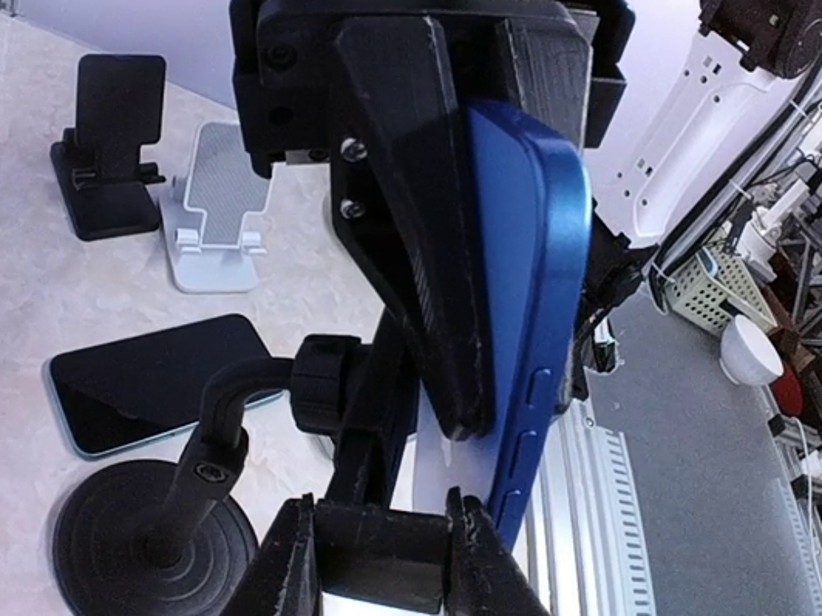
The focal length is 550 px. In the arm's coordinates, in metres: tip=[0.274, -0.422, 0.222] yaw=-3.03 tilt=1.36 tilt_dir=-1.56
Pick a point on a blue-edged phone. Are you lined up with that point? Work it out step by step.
Blue-edged phone: pixel (535, 203)
Going straight down, the gripper lands at: (380, 520)
Gap right in the picture ~ -0.007 m (as if seen from straight overhead; perspective puts the point's pixel right of the landing spot)
Gap up in the picture ~ 0.015 m
Picture right, in the arm's axes = (cos(yaw), sin(yaw)) = (cos(-3.03), sin(-3.03)) = (-0.994, -0.111)
Picture up, in the arm's axes = (-sin(yaw), cos(yaw)) = (0.111, -0.994)
Move = gap right * picture right + gap up * picture up = -0.007 * (-0.994, -0.111) + 0.015 * (0.111, -0.994) = (0.009, -0.014) m
Target = tip + move = (0.274, -0.422) + (0.009, -0.014) = (0.283, -0.436) m
Length of the move = sqrt(0.009**2 + (-0.014)**2) = 0.017 m
Lined up (within 0.02 m)? 0.017 < 0.02, so yes
